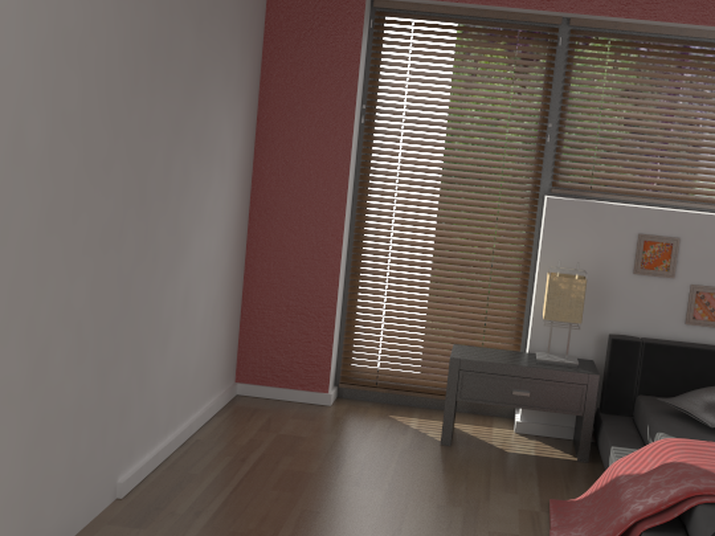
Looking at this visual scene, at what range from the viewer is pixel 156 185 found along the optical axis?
4419 millimetres

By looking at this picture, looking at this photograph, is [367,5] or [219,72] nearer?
[219,72]

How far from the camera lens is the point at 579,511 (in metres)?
4.55

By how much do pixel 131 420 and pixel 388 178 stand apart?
2.29 meters

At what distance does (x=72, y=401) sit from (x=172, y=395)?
1.23m

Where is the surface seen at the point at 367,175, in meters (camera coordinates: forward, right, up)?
(6.21, 0.05, 0.49)

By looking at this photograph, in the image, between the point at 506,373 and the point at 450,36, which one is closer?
the point at 506,373

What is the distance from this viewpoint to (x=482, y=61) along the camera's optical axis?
610cm

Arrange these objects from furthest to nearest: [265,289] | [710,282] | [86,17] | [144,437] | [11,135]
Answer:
1. [265,289]
2. [710,282]
3. [144,437]
4. [86,17]
5. [11,135]

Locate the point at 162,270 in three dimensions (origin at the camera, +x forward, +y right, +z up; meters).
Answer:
(4.61, -0.76, -0.01)

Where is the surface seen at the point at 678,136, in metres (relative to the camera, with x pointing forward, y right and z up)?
(6.01, 1.65, 0.67)

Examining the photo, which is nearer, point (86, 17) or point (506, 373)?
point (86, 17)

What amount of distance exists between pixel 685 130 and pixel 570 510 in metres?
2.28

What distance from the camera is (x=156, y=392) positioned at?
4.71 metres

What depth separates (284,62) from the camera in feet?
19.6

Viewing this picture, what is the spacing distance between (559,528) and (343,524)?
0.81 metres

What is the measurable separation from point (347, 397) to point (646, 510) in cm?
261

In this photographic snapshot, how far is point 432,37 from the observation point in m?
6.07

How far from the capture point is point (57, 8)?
331 cm

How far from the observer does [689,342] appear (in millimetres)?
5770

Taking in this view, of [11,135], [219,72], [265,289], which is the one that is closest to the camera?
[11,135]

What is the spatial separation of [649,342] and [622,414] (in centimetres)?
38

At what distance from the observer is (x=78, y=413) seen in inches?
150
